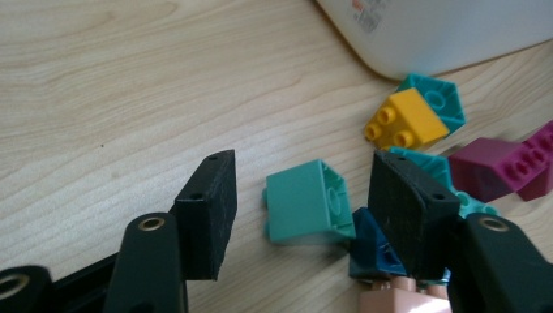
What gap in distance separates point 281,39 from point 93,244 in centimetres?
16.8

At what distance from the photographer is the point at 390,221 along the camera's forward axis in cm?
8.7

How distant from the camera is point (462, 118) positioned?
0.164 metres

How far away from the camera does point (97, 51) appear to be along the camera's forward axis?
0.169m

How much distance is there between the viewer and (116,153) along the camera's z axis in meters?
0.143

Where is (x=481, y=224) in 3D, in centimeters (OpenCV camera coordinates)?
(4.8, 1.6, 6.5)

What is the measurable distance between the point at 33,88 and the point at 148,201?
0.304 feet

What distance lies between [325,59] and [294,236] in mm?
134

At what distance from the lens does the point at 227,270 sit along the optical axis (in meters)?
0.127

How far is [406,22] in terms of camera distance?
0.505 feet

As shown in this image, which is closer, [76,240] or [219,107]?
[76,240]

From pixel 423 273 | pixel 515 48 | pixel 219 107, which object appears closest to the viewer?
pixel 423 273

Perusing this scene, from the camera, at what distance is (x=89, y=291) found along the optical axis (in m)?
0.062

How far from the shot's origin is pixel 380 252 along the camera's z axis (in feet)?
0.395

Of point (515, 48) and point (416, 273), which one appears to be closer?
point (416, 273)

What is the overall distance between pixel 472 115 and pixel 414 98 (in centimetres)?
8.2

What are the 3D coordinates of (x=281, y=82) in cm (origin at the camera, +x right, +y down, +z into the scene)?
(0.4, -4.8, 18.3)

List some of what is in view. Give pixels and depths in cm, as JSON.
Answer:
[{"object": "green block", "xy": [307, 201], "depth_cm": 12.0}, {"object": "dark blue block", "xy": [368, 251], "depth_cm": 12.6}, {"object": "yellow block", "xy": [406, 119], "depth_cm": 14.5}, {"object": "pink block", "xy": [397, 296], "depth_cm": 10.2}, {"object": "teal block", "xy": [441, 101], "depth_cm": 17.1}]
